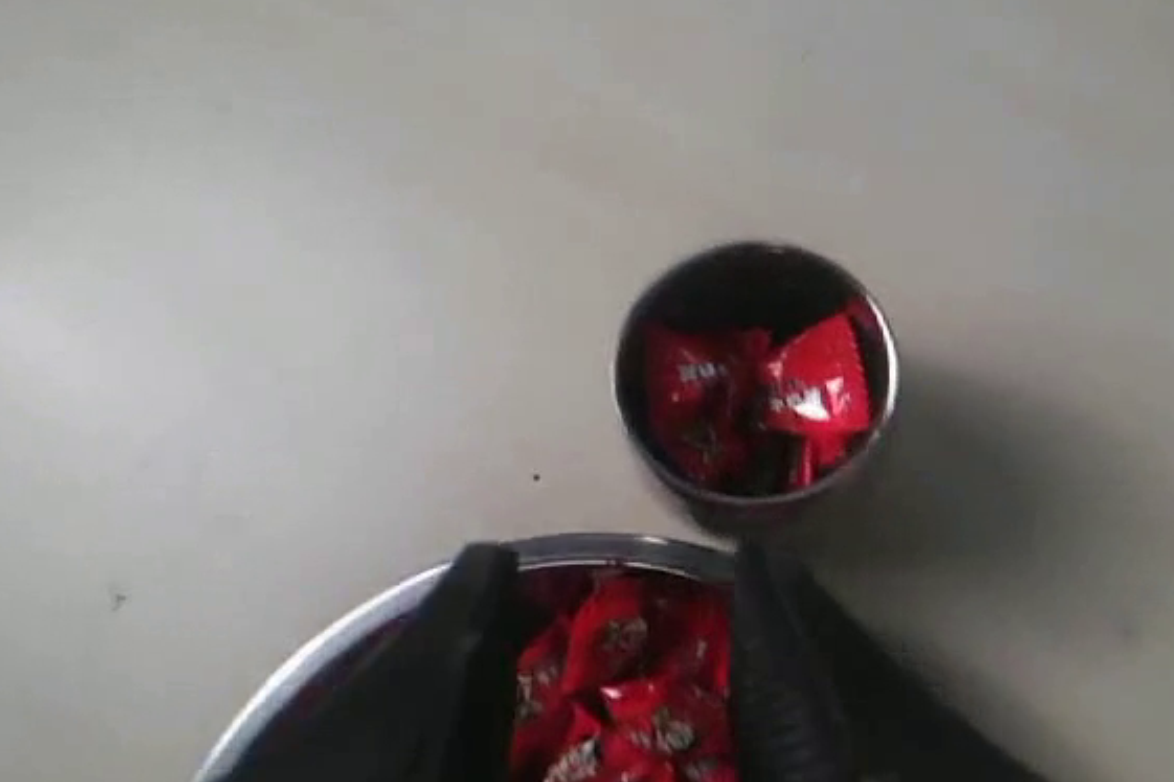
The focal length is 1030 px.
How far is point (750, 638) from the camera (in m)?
0.104
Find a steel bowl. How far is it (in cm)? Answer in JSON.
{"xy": [348, 640], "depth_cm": 27.4}
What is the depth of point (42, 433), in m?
0.350
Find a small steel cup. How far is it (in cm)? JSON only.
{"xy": [743, 285], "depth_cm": 26.2}
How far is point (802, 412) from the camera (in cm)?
26.5
